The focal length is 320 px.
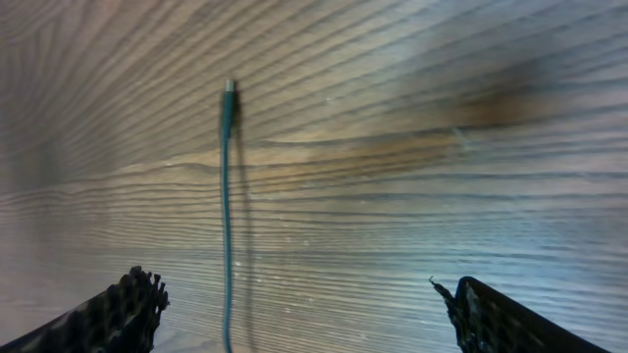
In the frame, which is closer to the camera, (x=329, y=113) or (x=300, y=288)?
(x=329, y=113)

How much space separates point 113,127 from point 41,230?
0.766 ft

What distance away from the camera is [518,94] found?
0.125 meters

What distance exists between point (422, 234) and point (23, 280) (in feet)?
1.904

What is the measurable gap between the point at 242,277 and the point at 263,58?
154mm

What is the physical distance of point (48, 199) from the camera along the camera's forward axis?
0.341 meters

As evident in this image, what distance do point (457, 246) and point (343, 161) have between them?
0.230 feet

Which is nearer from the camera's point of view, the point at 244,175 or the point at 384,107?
the point at 384,107

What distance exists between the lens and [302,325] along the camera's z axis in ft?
0.729

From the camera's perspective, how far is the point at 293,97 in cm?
17.0

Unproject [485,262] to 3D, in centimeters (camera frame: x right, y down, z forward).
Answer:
(8.3, 4.2, 15.2)

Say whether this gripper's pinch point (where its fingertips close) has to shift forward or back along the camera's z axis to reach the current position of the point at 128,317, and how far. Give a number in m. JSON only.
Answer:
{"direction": "back", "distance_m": 0.019}

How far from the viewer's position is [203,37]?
184 mm

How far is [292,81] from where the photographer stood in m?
0.167

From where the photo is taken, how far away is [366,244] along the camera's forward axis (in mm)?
178

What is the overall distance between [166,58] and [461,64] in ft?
0.565

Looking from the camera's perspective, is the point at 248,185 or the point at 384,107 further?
the point at 248,185

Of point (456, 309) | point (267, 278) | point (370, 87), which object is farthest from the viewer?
point (267, 278)

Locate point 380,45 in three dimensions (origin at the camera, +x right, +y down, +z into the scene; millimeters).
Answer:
(31, -58, 142)

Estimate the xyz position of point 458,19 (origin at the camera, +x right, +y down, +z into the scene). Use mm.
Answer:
(59, -62, 126)

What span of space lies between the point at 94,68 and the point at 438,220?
0.851ft

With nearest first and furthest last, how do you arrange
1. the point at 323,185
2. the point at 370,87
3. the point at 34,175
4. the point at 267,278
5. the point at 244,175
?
the point at 370,87, the point at 323,185, the point at 244,175, the point at 267,278, the point at 34,175

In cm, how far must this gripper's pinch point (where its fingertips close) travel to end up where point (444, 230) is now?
9.0

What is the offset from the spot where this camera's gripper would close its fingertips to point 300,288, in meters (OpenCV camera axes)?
(-0.007, 0.041, 0.117)

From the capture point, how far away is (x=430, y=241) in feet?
0.528

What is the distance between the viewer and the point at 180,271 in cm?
27.0

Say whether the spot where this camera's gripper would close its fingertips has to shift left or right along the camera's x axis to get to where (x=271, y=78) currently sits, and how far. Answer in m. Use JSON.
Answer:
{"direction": "left", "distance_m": 0.021}
